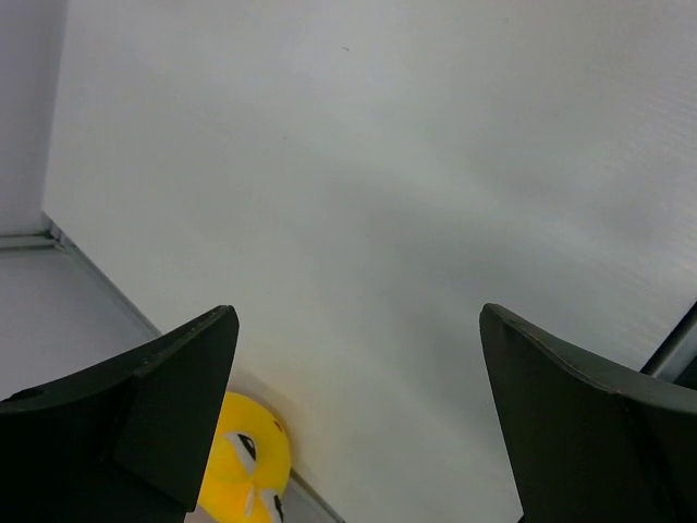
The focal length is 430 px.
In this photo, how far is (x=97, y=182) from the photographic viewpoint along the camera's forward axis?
0.528 meters

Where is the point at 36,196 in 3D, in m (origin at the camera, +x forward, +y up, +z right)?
(0.635, 0.099, -0.480)

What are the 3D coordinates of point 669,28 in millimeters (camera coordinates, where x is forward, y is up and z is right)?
(214, 118, 160)

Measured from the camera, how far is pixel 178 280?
0.458 m

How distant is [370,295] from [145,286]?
0.305m

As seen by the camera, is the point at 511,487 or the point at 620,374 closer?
the point at 620,374

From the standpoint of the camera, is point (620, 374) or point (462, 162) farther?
point (462, 162)

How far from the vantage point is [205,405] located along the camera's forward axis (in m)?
0.119

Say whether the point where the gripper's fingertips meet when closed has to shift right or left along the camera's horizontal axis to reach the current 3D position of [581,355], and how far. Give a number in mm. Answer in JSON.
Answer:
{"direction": "right", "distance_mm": 50}

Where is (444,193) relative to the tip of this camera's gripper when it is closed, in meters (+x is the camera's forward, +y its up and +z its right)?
(0.138, 0.066, 0.060)

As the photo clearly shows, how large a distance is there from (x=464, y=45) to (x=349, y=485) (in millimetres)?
349

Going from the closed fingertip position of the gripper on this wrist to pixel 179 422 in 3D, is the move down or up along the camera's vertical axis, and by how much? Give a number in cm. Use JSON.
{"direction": "down", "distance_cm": 2.0}

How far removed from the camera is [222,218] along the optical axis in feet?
1.341

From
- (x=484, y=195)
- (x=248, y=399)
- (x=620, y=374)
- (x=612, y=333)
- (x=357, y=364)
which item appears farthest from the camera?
(x=248, y=399)

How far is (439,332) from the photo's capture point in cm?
30.1

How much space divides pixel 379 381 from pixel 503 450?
0.100 m

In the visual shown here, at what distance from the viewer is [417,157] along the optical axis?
295mm

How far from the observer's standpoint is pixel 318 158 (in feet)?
1.117

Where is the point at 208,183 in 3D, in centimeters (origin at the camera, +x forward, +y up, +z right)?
(41.5, 7.7, -14.2)

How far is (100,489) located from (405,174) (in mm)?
262

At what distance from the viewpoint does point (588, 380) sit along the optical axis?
0.081 metres

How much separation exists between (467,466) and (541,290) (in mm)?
139

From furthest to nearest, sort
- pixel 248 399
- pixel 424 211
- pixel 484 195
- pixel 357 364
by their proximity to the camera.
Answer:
pixel 248 399, pixel 357 364, pixel 424 211, pixel 484 195

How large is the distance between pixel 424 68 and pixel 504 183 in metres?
0.096

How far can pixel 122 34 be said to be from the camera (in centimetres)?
46.6

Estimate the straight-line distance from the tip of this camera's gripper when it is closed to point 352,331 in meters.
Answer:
0.196

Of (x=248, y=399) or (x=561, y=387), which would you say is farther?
(x=248, y=399)
